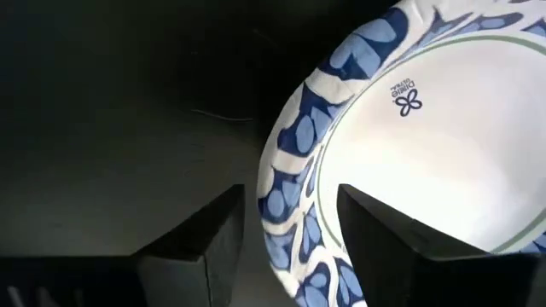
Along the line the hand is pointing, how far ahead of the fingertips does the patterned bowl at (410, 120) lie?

About 2.1cm.

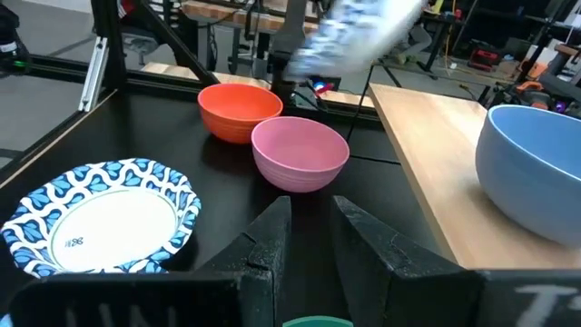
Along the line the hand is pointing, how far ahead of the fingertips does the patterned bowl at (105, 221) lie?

About 20.8cm.

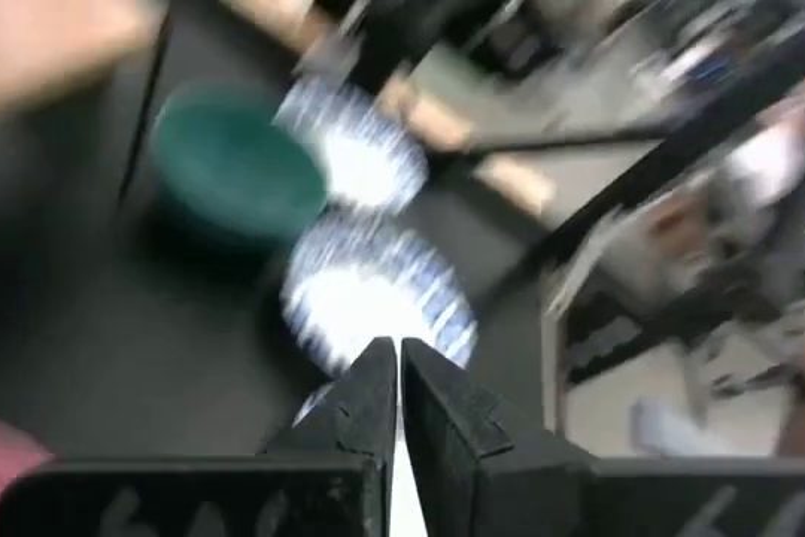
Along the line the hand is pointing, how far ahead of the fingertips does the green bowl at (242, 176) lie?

About 36.5cm.

